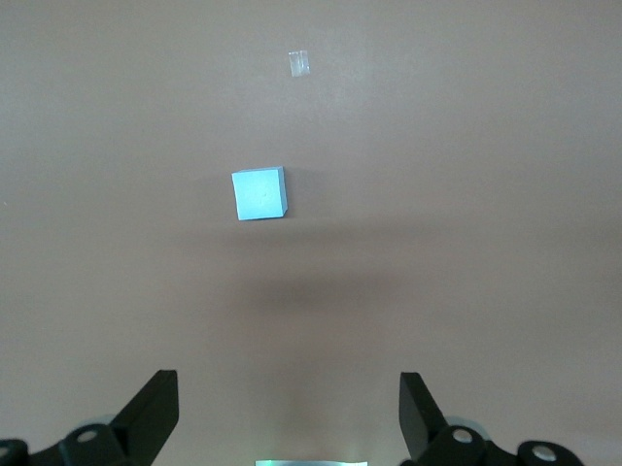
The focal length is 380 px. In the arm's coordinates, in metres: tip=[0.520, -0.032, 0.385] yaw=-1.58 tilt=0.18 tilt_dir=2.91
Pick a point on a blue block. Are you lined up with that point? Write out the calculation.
Blue block: at (259, 186)
Spot straight below the gripper: (317, 208)
Gap right in the image ≈ -0.071 m
Gap up in the image ≈ 0.040 m
Image right, in the arm's axes = (cos(yaw), sin(yaw)) = (cos(-1.58), sin(-1.58)) = (-0.009, -1.000)
Image up, in the arm's axes = (-sin(yaw), cos(yaw)) = (1.000, -0.009)
Move = gap right × image right + gap up × image up = -0.071 × (-0.009, -1.000) + 0.040 × (1.000, -0.009) = (0.041, 0.071) m
New position = tip + move = (0.520, -0.032) + (0.041, 0.071) = (0.561, 0.039) m
Length of the move = √(0.041² + 0.071²) = 0.082 m
Lined up (within 0.02 m)? 0.082 ≥ 0.02, so no
